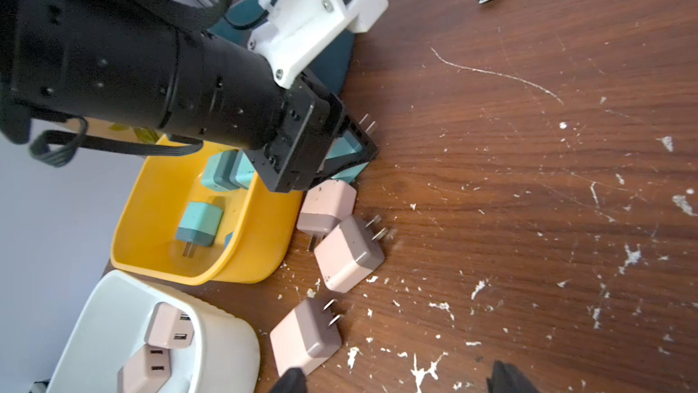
Is the yellow bin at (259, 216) left or right of the robot hand? Reply in plain English.
Answer: The yellow bin? left.
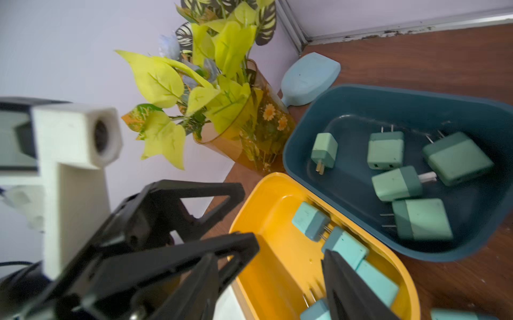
Is the blue bin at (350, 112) left or right of the robot hand? Reply in plain English.
Answer: The blue bin? right.
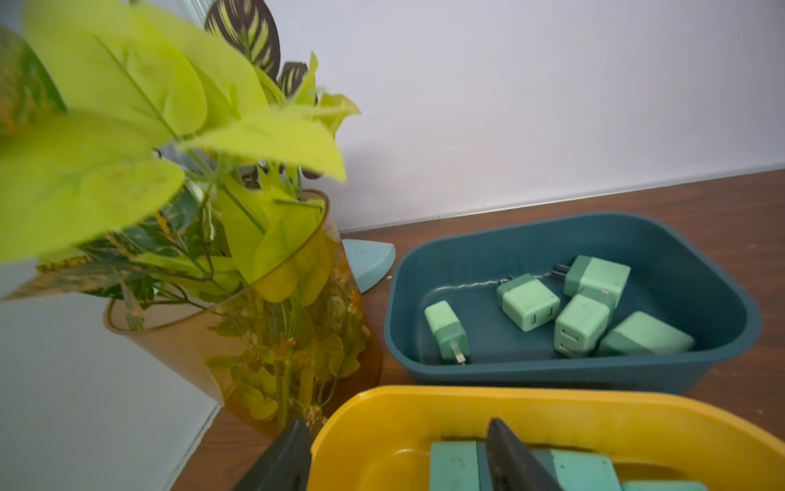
Is the yellow bin at (663, 437) left or right of the robot hand? Reply in plain English.
Answer: The yellow bin at (663, 437)? right.
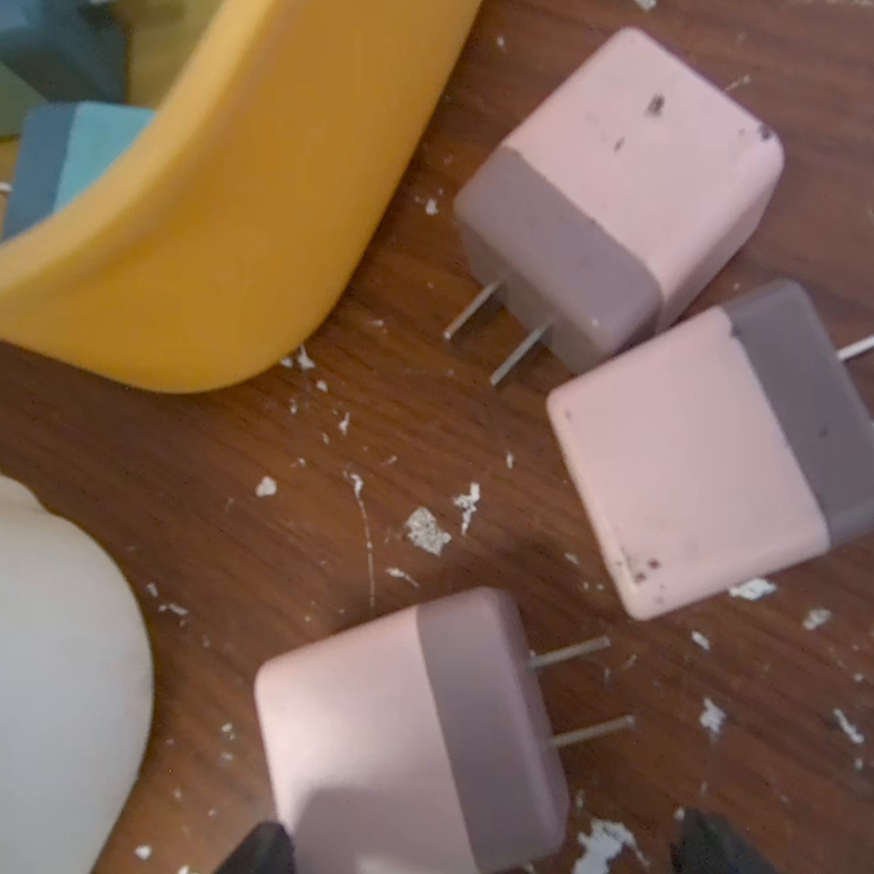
Is the yellow bin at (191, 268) left or right of the robot hand? Reply in plain English.
Answer: The yellow bin? left.
